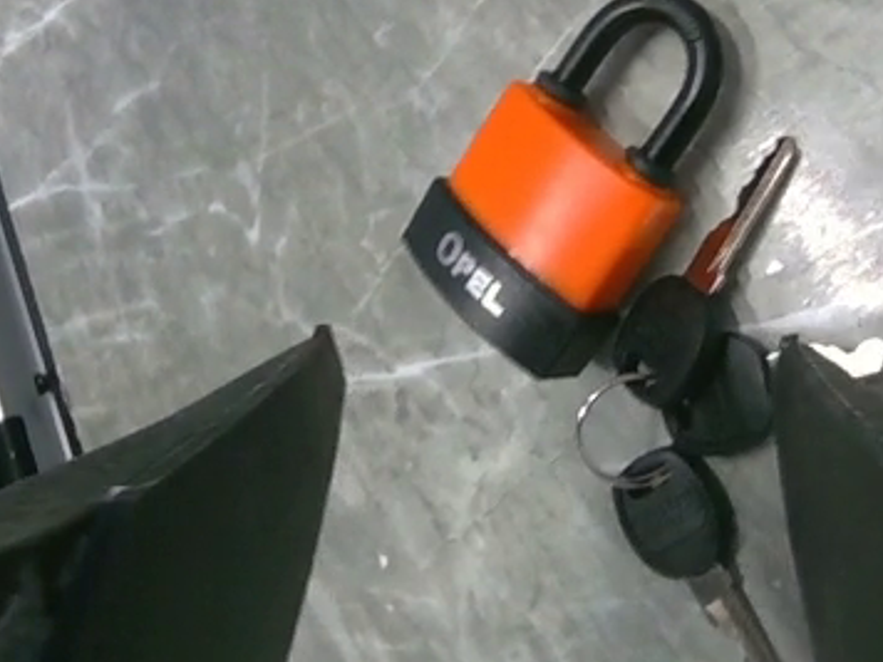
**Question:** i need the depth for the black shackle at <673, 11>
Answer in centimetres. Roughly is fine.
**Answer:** 18 centimetres, roughly.

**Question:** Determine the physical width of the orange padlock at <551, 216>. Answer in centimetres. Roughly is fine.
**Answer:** The orange padlock at <551, 216>: about 4 centimetres.

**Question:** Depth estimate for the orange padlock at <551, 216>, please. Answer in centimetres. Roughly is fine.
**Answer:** 18 centimetres.

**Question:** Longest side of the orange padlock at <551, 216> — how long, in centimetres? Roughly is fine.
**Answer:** Estimated 7 centimetres.

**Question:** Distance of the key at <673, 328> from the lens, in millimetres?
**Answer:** Roughly 179 millimetres.

